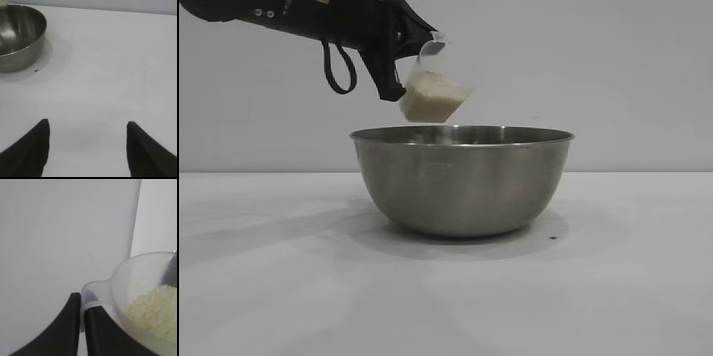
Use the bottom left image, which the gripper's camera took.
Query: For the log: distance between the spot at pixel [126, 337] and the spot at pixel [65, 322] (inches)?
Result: 1 in.
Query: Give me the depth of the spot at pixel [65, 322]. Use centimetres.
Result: 8 cm.
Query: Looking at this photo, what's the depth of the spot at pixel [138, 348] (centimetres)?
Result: 6 cm.
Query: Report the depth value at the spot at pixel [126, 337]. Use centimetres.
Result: 7 cm.
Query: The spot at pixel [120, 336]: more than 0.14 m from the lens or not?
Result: No.
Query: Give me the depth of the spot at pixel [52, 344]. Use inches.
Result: 3 in.
